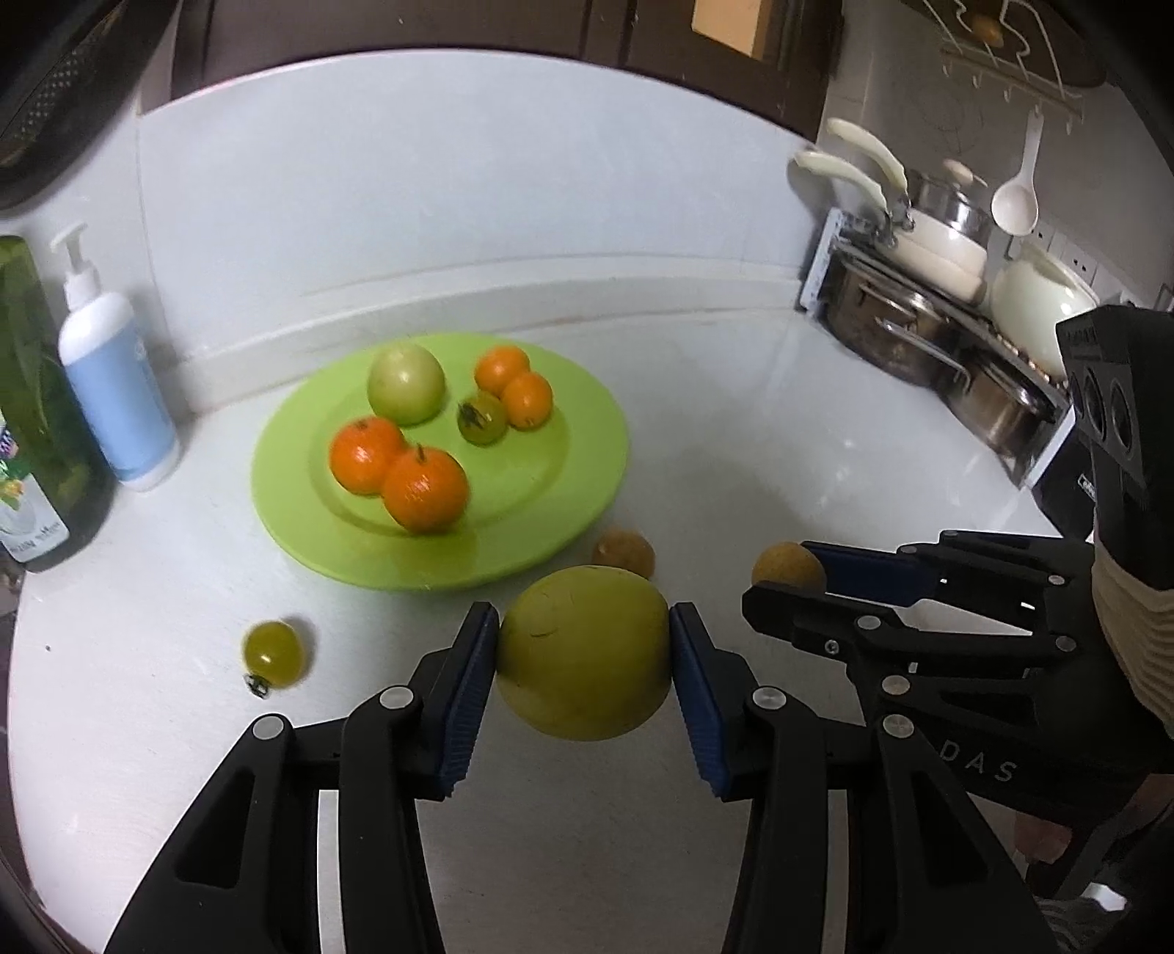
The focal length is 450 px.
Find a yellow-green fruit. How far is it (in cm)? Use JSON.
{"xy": [585, 637], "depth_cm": 10.3}
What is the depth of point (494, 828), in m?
0.128
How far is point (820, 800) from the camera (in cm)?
5.0
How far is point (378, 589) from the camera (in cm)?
17.2
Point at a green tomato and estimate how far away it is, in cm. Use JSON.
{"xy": [275, 657], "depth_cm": 13.7}
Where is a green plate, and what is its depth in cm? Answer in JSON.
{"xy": [540, 485], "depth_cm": 23.8}
